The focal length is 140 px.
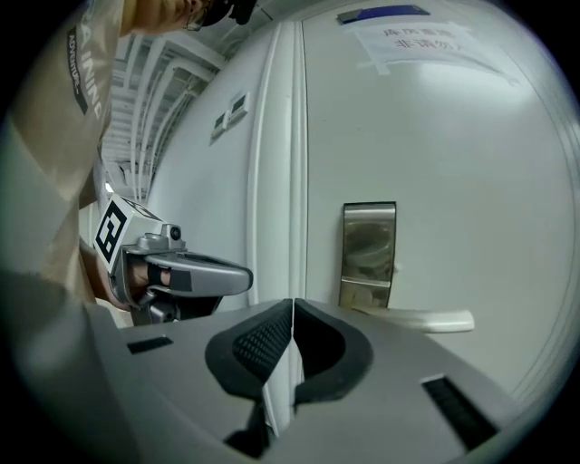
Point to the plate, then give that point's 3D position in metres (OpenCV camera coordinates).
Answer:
(370, 253), at (0.099, 0.028, 0.158)

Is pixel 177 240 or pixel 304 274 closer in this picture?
pixel 177 240

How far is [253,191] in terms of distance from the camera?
242 millimetres

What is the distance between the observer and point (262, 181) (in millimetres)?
238

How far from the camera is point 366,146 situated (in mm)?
164

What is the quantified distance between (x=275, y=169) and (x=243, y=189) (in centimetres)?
11.0

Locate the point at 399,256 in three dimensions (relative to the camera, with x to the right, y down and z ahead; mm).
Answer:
(136, 32, 145)

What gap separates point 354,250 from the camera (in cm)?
16.9

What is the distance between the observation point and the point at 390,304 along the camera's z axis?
147 millimetres

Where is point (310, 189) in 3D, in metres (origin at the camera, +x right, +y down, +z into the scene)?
(0.030, -0.067, 0.215)

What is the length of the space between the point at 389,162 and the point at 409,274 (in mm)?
148

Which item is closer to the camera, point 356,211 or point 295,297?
point 356,211

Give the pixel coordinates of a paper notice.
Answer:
(408, 37)

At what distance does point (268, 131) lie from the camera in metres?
0.23

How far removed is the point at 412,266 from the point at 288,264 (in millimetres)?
184

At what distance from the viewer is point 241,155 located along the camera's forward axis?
0.31 metres

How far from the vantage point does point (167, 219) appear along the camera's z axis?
85.1cm

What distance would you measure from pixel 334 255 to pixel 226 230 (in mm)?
283

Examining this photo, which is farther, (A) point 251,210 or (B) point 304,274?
(A) point 251,210
